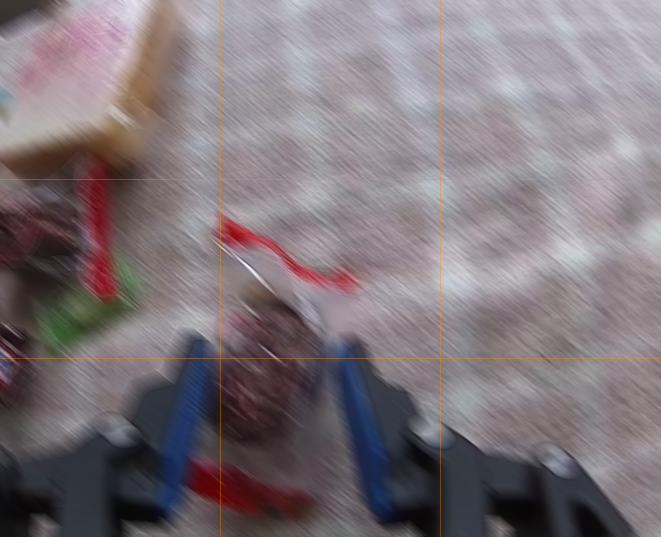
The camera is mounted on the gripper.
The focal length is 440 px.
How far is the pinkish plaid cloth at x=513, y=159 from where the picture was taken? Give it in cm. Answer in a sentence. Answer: The camera is 15.9 centimetres from the pinkish plaid cloth at x=513, y=159.
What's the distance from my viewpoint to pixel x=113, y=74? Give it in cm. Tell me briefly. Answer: Roughly 14.3 centimetres.
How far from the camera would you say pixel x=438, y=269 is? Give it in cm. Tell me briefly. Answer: Close to 14.8 centimetres.
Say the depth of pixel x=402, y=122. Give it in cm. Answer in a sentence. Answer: The depth is 16.9 centimetres.
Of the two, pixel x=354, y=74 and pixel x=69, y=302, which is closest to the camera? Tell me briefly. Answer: Going with pixel x=69, y=302.
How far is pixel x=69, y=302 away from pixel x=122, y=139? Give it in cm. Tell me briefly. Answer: approx 7.0 centimetres
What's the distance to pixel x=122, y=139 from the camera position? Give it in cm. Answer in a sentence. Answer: That's 15.1 centimetres.
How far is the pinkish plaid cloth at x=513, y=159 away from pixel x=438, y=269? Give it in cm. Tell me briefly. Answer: Estimated: 5.7 centimetres.
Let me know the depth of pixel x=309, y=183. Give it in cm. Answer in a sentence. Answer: The camera is 16.5 centimetres from pixel x=309, y=183.
